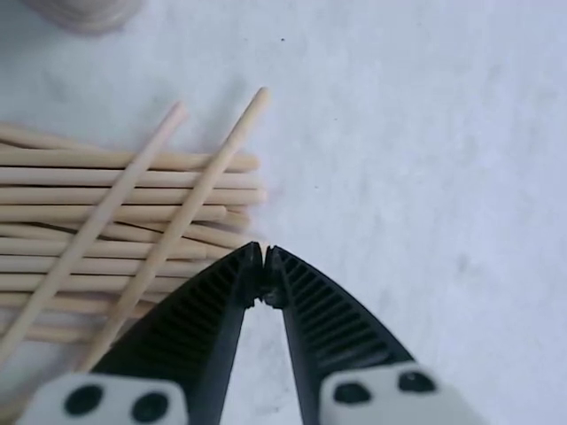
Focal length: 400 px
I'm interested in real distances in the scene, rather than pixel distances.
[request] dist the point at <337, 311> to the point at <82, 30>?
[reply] ~0.144 m
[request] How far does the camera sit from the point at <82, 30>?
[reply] ~0.159 m
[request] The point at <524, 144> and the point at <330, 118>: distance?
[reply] ~0.093 m
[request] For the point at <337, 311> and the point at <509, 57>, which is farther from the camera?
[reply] the point at <509, 57>
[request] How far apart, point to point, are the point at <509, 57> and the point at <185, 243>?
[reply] ~0.169 m
